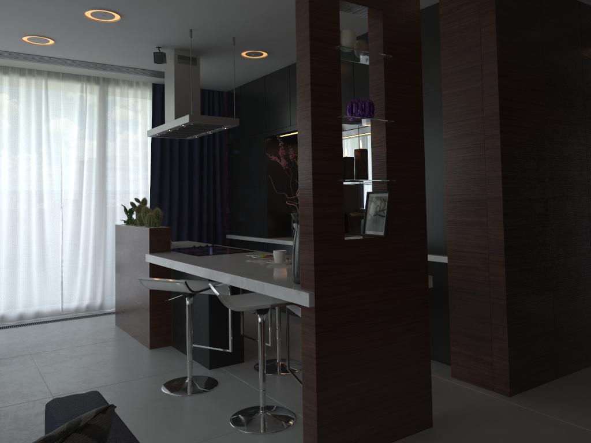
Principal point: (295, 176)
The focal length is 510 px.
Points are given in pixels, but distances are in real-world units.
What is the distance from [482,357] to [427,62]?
203 centimetres

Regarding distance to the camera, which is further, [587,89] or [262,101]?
[262,101]

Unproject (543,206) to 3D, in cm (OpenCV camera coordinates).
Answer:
(159, 19, 325)

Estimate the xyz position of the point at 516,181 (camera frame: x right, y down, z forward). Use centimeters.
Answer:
(135, 4, 310)

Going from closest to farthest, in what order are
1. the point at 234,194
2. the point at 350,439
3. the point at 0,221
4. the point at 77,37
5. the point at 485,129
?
the point at 350,439, the point at 485,129, the point at 77,37, the point at 0,221, the point at 234,194

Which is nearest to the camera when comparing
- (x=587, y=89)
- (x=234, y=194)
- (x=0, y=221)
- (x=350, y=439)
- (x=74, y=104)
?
(x=350, y=439)

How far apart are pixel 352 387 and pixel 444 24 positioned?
2356mm

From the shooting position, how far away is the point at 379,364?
7.91ft

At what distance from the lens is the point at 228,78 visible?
5750 millimetres

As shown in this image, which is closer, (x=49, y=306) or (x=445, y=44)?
(x=445, y=44)

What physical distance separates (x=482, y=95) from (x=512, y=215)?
0.75 m

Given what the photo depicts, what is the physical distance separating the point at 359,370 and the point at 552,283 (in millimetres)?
1649

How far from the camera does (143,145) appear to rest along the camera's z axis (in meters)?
5.87

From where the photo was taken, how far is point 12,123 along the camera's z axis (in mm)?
5115

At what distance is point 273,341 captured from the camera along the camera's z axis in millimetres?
4217

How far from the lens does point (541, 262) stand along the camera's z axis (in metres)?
3.21

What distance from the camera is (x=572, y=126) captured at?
350 centimetres

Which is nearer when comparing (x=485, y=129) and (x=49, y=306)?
(x=485, y=129)

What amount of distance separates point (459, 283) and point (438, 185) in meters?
0.70

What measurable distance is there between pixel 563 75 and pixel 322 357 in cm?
257

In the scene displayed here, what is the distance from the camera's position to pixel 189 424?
8.77 feet

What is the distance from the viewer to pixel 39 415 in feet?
9.27

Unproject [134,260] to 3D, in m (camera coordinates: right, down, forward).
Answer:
(-1.40, 0.73, 4.43)
